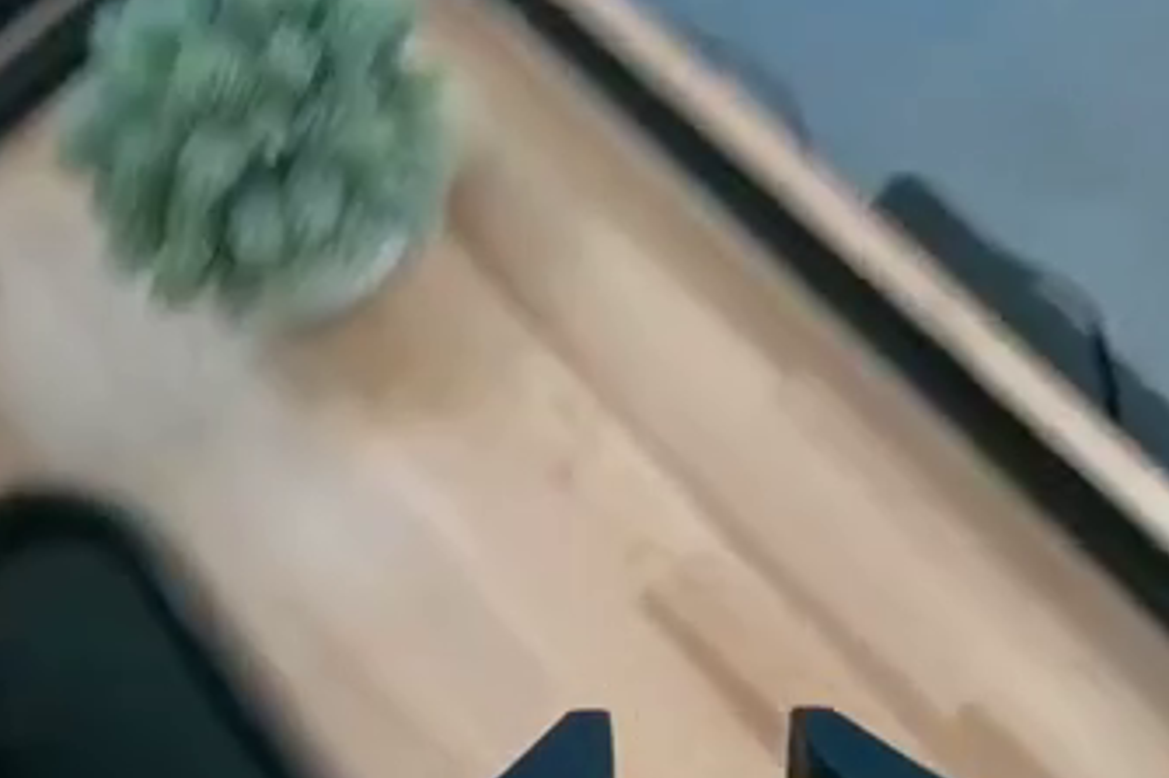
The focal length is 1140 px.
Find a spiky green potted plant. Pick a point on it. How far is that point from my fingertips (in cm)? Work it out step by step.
Where the fingertips would meet: pixel (714, 754), depth ≈ 10.9 cm
Spiky green potted plant: pixel (252, 116), depth ≈ 40.4 cm
Ahead = object depth - fingertip depth = 40.4 - 10.9 = 29.5 cm
Right of the fingertips ≈ -13.6 cm
Down from the fingertips ≈ -17.7 cm
Total distance = √(ahead² + right² + down²) = √(29.5² + (-13.6)² + (-17.7)²) = 37.0 cm
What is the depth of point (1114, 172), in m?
1.377
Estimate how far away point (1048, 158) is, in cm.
139.7
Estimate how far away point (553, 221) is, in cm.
51.4
